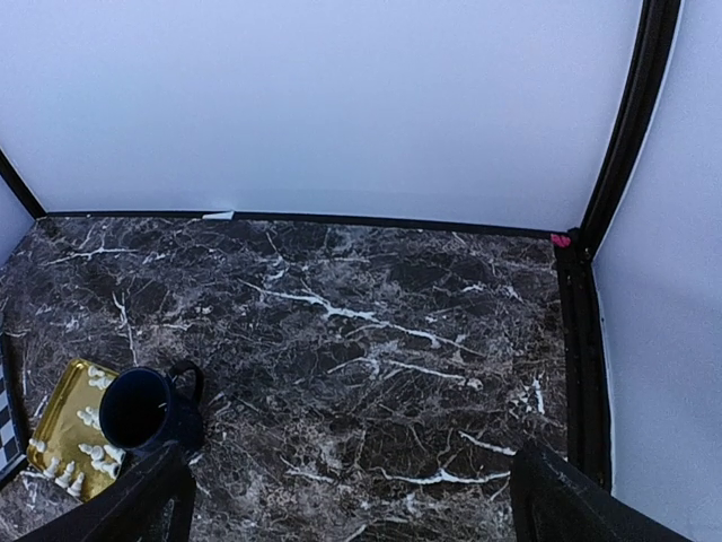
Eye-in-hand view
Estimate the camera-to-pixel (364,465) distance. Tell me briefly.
The depth is 34.5 cm.
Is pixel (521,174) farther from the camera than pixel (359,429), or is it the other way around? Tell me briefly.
Pixel (521,174) is the farther one.
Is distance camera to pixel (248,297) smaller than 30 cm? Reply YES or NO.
NO
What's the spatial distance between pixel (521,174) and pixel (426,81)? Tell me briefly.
17.4 cm
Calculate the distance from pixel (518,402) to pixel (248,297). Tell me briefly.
Roughly 35.2 cm.
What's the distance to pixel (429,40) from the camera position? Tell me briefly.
That's 35.4 cm.
